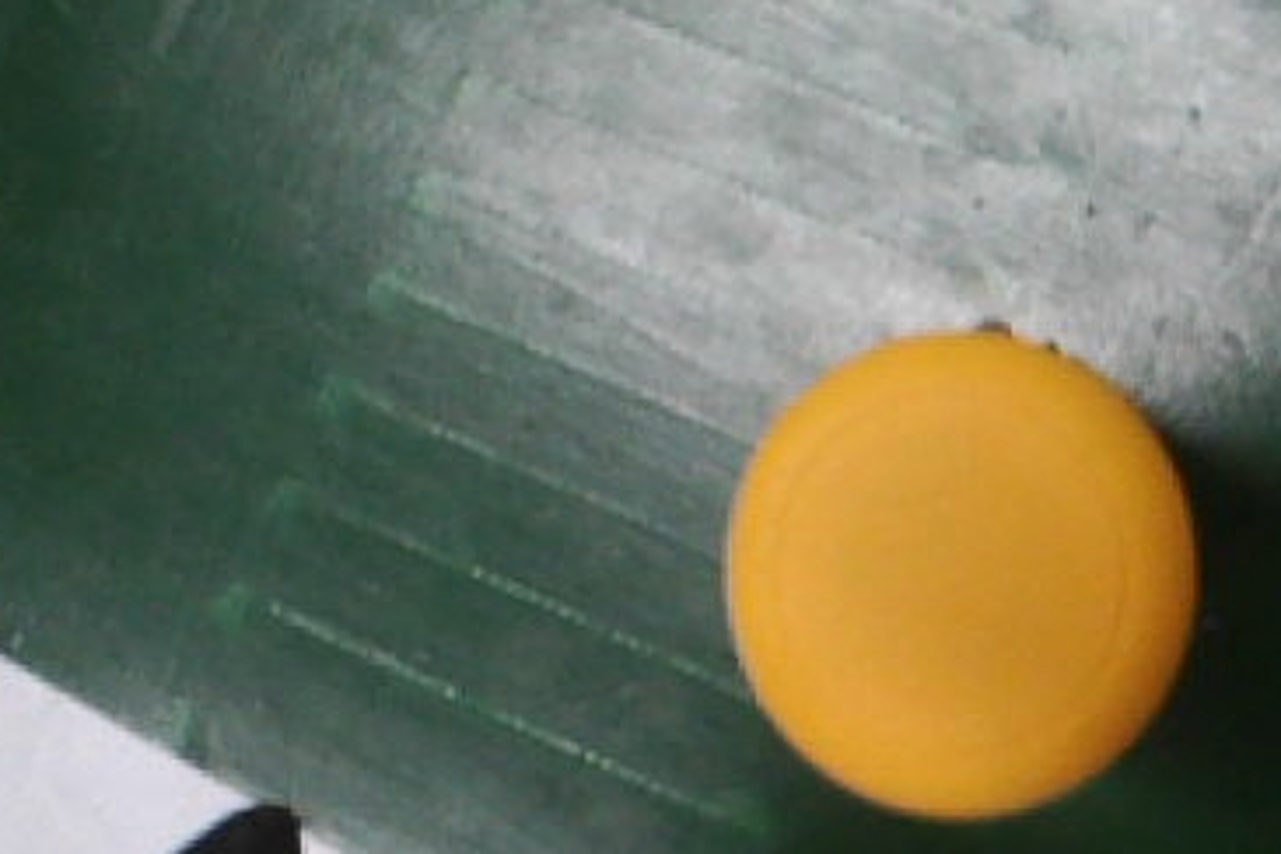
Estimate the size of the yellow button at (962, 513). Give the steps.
True size: about 4.1 cm
Endpoints: (962, 334), (962, 817)
Apparent size = 817 - 334 = 483 px
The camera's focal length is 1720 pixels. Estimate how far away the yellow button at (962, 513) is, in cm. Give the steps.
Depth = focal length * true size / apparent size = 1720 * 4.1 / 483 = 14.6 cm
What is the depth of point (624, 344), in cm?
21.9
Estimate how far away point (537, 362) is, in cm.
22.1
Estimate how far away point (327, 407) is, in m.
0.227
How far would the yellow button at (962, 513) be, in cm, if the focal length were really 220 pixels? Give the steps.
Depth = focal length * true size / apparent size = 220 * 4.1 / 483 = 1.9 cm
